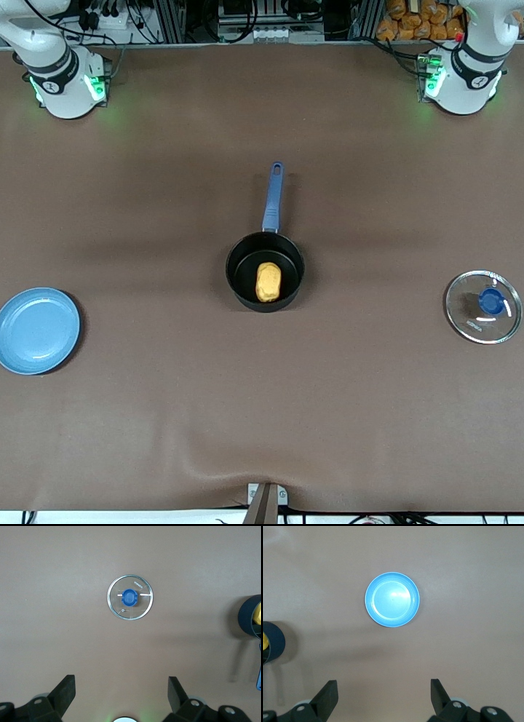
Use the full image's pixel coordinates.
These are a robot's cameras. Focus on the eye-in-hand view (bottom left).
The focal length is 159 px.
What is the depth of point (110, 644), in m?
0.65
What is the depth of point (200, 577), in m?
0.58
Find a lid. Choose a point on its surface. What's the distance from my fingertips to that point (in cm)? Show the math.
Where the fingertips would meet: pixel (121, 685), depth ≈ 16.4 cm
Lid: pixel (130, 598), depth ≈ 54.6 cm
Ahead = object depth − fingertip depth = 54.6 − 16.4 = 38.2 cm
Right of the fingertips ≈ 0.7 cm
Down from the fingertips ≈ -15.8 cm
Straight-line distance = √(ahead² + right² + down²) = √(38.2² + 0.7² + (-15.8)²) = 41.3 cm
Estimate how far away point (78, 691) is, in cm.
69.5
